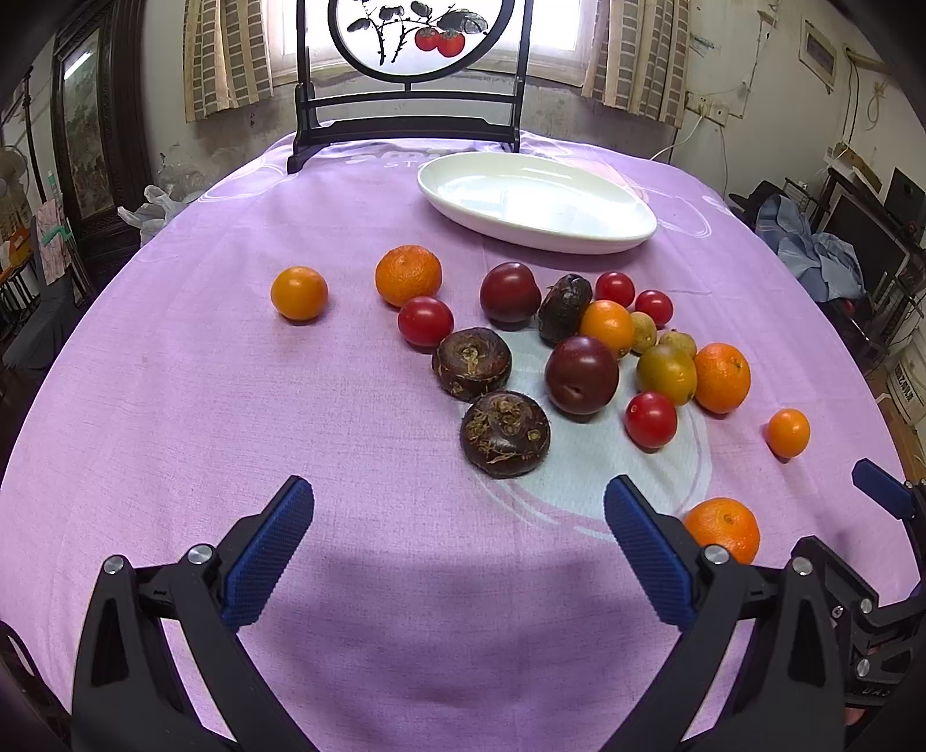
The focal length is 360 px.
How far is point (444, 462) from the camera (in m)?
0.165
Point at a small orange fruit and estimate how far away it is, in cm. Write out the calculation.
Position in the image: (410, 270)
Opposite edges: (375, 285), (440, 262)
Size in pixels = sqrt((440 - 375)^2 + (285 - 262)^2) = 69 px
Physical size: about 4.4 cm
Distance = focal length * physical size / size in pixels = 360 * 4.4 / 69 = 23.0 cm
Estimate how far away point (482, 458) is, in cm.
15.2
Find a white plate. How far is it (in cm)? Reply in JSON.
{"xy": [522, 199], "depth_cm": 35.7}
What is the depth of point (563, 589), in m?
0.127
